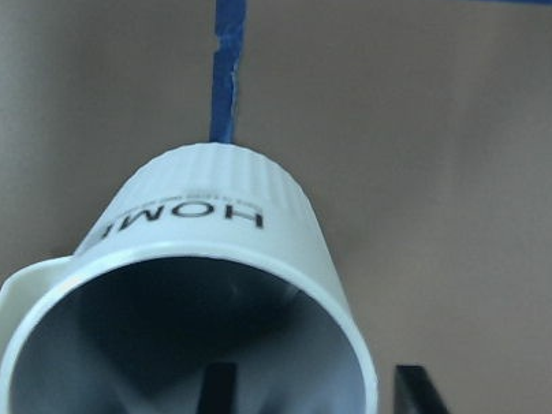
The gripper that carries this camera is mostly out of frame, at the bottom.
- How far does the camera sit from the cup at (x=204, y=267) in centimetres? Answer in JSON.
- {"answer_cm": 22.6}
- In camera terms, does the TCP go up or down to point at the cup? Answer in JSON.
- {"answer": "up"}
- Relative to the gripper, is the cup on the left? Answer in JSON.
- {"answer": true}
